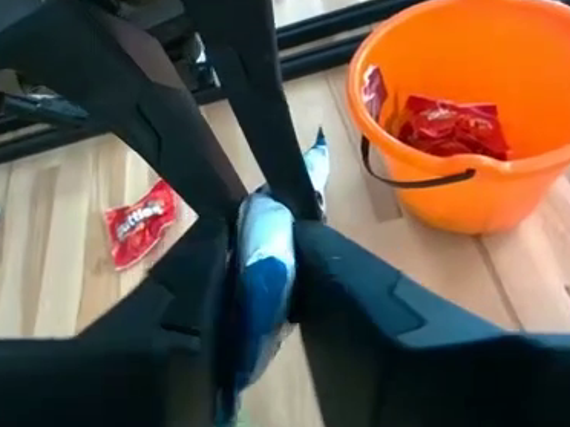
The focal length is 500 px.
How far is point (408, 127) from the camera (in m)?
0.416
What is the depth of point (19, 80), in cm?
11.1
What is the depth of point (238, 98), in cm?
10.7
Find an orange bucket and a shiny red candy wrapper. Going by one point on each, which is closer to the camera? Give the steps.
Orange bucket: pixel (495, 45), depth ≈ 38.3 cm
Shiny red candy wrapper: pixel (138, 221), depth ≈ 48.1 cm
Compare the depths: 38.3 < 48.1
Answer: orange bucket
